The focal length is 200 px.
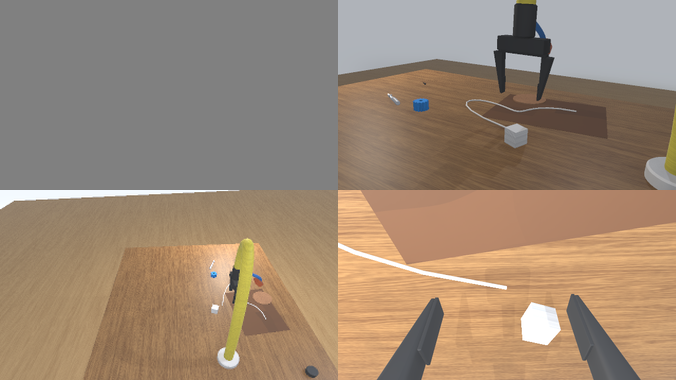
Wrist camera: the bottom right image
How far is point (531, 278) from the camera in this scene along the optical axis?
0.680 ft

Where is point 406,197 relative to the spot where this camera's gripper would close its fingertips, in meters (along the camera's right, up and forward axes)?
(-0.077, 0.081, 0.018)

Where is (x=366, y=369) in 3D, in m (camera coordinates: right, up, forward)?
(-0.241, -0.144, 0.337)

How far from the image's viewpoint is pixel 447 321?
0.254m

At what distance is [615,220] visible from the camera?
0.544ft

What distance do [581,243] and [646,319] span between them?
15.6 centimetres

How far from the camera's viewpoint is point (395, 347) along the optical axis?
0.965ft

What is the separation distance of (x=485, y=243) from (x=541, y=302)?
0.326ft

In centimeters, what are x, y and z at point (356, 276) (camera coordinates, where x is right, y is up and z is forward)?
(-15.6, 0.9, 20.5)

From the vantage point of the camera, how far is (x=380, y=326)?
10.25 inches

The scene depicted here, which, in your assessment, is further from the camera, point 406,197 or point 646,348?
point 646,348

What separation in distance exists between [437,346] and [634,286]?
10.61 inches

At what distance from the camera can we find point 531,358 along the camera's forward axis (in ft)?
1.037

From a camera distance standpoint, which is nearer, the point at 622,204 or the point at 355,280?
the point at 622,204

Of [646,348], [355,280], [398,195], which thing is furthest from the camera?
[646,348]

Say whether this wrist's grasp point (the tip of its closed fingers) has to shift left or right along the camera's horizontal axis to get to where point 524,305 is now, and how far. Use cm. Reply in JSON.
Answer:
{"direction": "right", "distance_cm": 2.2}

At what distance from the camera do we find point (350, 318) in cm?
24.8

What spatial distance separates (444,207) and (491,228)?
41mm

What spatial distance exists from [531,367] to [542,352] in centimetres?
4.7

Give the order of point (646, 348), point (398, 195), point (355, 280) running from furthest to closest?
point (646, 348), point (355, 280), point (398, 195)

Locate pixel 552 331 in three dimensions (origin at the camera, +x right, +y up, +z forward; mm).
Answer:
(49, -51, 215)

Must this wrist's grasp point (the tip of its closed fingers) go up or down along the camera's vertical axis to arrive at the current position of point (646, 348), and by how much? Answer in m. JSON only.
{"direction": "down", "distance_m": 0.083}

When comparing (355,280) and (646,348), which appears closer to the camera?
(355,280)

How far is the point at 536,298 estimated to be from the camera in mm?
227

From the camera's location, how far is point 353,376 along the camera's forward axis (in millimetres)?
355

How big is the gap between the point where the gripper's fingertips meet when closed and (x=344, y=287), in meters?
0.193

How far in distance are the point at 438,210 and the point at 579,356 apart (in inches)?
11.27
